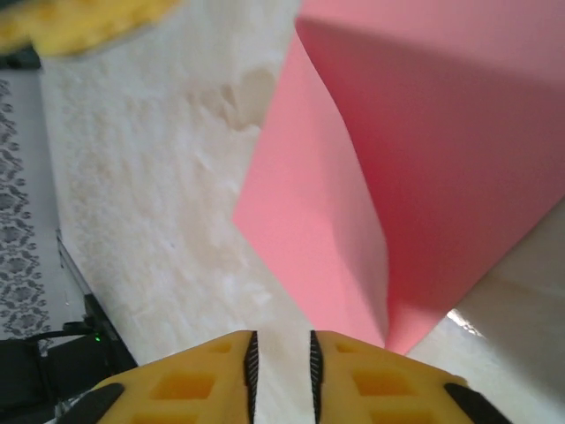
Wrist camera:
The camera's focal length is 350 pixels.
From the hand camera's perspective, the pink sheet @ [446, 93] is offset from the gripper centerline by 6.2 centimetres up.
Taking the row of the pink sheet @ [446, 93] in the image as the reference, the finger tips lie below it.
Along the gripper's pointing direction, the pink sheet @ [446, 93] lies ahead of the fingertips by 2.6 centimetres.
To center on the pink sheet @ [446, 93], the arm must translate right.
